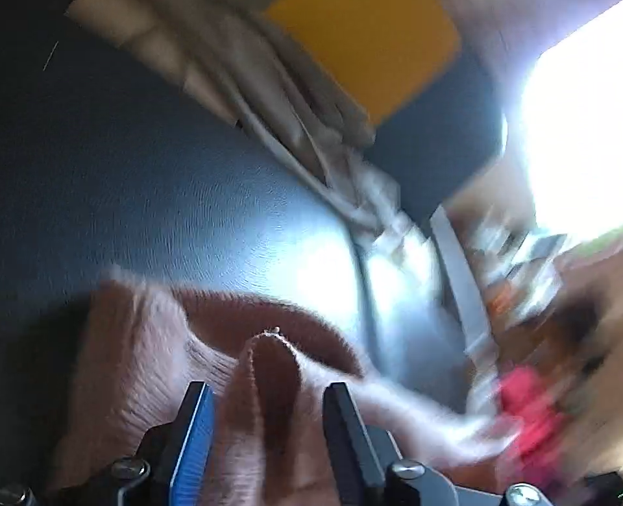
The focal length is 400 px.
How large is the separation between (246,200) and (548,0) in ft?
3.393

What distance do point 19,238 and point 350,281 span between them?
1.127ft

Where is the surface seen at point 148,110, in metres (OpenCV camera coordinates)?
(-0.131, -0.120, 0.296)

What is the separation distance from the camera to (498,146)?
3.507 ft

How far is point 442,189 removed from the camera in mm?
1086

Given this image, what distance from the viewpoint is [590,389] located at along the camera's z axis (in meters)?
2.282

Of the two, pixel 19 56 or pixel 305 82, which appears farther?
pixel 305 82

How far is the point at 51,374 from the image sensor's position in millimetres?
139

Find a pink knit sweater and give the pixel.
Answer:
(141, 372)

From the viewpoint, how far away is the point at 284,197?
0.415 meters

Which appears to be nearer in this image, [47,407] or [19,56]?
[47,407]

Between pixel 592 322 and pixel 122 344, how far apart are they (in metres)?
2.912

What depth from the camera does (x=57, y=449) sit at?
0.397 ft

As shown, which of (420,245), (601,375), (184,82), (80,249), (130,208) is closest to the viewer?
(80,249)

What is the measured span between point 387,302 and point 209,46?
0.465 m

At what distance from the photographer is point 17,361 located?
128mm

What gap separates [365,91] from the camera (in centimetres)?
84.3

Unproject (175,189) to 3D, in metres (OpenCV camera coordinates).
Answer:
(-0.097, -0.047, 0.274)
